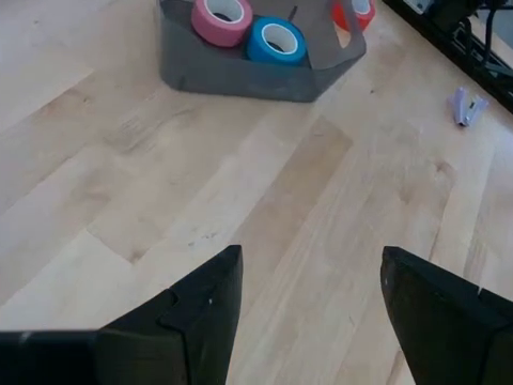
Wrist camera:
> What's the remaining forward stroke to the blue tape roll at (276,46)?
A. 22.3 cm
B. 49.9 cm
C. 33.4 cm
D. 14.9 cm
C
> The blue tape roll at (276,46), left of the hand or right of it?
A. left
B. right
A
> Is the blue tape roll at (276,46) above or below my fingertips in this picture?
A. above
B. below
A
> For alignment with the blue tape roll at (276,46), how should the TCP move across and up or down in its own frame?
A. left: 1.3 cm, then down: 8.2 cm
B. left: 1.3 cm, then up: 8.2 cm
B
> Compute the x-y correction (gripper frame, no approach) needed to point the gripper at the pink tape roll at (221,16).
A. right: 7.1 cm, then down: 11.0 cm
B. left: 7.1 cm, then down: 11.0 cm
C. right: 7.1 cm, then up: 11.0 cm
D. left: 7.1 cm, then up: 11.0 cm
D
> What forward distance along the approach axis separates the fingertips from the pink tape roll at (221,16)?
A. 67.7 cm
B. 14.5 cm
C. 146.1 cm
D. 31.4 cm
D
